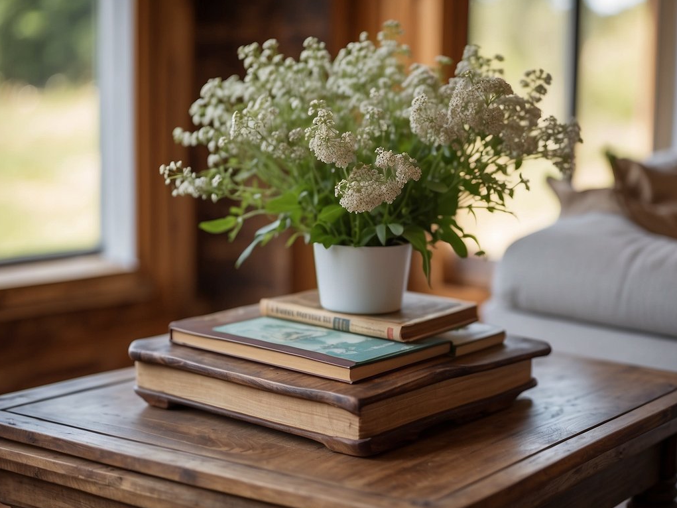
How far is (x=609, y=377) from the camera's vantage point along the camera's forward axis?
149cm

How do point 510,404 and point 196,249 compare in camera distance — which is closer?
point 510,404

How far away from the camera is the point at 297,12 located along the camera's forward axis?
9.00 feet

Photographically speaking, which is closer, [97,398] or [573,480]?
[573,480]

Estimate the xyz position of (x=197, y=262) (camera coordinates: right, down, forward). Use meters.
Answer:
(-0.48, 0.03, 2.93)

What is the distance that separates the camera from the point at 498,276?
6.41 feet

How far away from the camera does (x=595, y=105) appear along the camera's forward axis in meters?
3.81

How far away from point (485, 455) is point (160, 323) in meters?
1.87

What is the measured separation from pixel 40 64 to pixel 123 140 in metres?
0.33

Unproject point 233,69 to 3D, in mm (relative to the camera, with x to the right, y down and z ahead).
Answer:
(-343, -600, 2801)

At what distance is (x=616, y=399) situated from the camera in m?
1.35

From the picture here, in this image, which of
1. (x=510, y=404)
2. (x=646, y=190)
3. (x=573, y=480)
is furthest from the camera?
(x=646, y=190)

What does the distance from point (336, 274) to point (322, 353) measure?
0.60 feet

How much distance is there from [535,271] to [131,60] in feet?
4.80

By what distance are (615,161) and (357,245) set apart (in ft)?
3.29

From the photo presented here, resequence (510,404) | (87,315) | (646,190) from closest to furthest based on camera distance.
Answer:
(510,404)
(646,190)
(87,315)

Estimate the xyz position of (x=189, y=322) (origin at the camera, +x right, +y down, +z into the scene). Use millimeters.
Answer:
(-231, 106, 1332)

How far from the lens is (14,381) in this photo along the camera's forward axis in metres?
2.37

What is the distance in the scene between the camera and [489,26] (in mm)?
3224

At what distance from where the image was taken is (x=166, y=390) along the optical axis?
1258mm

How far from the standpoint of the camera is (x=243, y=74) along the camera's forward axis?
280cm

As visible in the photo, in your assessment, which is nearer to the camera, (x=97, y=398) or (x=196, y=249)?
(x=97, y=398)

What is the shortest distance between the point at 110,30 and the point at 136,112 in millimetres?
273
